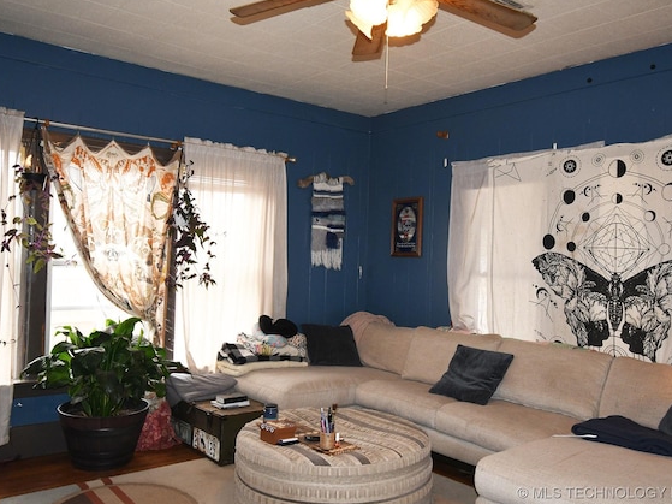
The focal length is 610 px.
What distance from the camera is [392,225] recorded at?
546 centimetres

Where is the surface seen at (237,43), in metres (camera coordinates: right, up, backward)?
(-0.63, 1.32, -3.90)

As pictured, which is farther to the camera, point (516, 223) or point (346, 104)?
point (346, 104)

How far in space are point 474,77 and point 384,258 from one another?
1837mm

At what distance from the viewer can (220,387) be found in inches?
170

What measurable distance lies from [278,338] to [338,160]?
178 centimetres

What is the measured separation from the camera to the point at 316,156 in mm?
5441

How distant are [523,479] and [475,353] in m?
1.53

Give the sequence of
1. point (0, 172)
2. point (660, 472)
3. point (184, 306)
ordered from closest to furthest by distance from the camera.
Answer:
point (660, 472) → point (0, 172) → point (184, 306)

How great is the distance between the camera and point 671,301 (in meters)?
3.57

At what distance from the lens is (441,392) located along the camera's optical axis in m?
3.93

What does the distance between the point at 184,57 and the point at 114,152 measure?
81cm

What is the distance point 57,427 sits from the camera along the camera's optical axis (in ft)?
13.4

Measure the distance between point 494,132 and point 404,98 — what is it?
0.84m

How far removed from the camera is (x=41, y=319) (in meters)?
4.09

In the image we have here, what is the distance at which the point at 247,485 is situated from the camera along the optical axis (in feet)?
9.64

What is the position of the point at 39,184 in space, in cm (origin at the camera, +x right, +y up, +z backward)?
(-189, 43, -394)

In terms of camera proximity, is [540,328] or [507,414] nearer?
[507,414]

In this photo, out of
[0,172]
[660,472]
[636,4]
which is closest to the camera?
[660,472]

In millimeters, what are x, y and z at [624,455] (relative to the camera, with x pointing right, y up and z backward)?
(1302, -917, -2731)

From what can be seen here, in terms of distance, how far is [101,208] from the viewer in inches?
167

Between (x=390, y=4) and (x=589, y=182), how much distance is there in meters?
2.33

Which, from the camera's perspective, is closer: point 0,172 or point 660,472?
point 660,472
